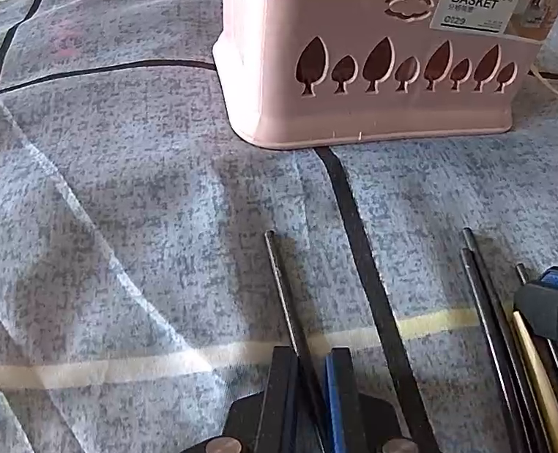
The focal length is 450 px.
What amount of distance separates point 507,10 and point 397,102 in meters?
0.063

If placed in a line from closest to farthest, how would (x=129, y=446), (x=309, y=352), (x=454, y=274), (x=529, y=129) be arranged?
(x=129, y=446), (x=309, y=352), (x=454, y=274), (x=529, y=129)

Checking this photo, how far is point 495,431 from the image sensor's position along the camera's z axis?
0.113 metres

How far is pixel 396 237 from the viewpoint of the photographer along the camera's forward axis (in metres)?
0.154

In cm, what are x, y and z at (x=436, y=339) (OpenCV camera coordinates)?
(4.9, 3.5, 13.1)

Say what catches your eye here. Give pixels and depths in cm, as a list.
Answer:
- cloth-covered tabletop (63, 246): 14.0 cm
- single black chopstick (284, 290): 13.8 cm

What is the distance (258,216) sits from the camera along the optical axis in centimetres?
15.5

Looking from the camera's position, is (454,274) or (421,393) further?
(454,274)

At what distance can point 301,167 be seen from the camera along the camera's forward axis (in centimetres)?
17.2

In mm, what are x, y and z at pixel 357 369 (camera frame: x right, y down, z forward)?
(22, 41, 125)

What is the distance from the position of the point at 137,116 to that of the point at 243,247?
0.084 metres

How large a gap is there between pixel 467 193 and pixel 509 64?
0.068 m

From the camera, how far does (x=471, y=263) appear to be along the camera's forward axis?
0.148 m

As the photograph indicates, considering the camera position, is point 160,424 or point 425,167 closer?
point 160,424

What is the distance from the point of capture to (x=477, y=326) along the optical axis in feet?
0.443

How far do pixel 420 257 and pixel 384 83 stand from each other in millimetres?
74

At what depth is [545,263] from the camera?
0.154 meters

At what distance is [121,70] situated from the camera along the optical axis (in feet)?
0.672
